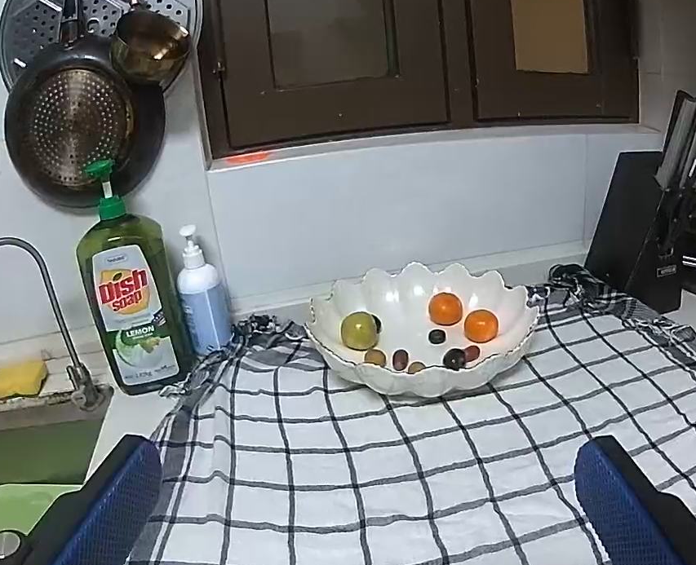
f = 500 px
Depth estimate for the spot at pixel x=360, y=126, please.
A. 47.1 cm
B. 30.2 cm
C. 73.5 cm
C
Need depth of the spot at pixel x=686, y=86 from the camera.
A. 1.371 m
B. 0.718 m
B
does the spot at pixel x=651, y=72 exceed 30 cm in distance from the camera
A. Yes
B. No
A
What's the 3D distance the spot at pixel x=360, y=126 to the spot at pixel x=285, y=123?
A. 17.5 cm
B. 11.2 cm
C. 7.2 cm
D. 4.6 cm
B
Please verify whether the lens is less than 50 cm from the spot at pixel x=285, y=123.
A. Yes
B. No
B
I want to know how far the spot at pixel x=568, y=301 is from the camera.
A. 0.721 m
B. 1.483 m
A
